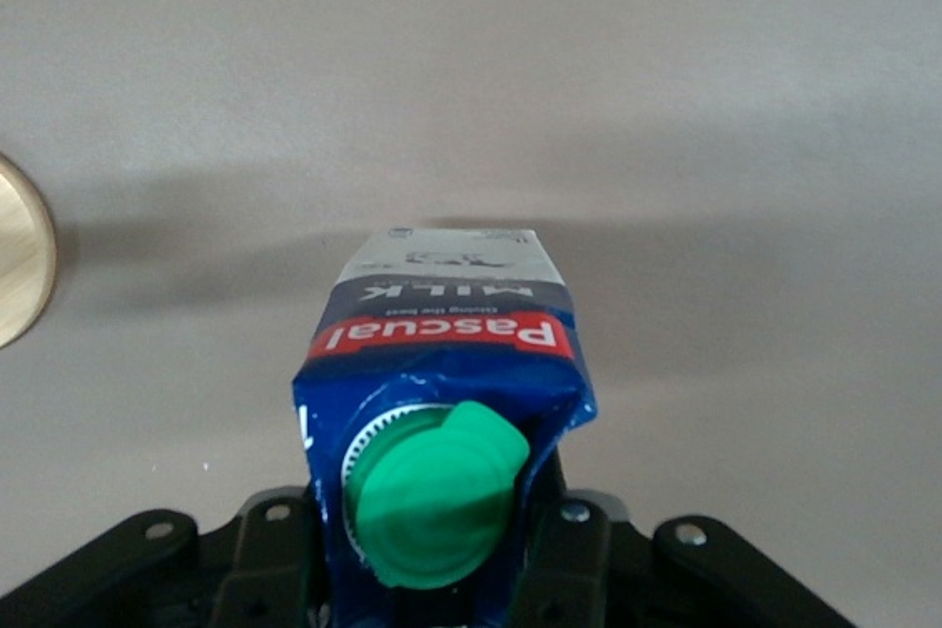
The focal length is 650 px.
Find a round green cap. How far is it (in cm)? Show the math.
Location: (431, 485)
Opposite edges: (424, 414), (461, 579)
Span in the image = √((461 - 424)² + (579 - 414)²) = 169 px
Real span ≈ 3.1 cm
Depth = focal length · real span / span in the image = 650 · 3.1 / 169 = 11.9 cm
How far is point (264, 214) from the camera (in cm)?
35.7
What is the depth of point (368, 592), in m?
0.124
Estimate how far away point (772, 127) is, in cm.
36.4
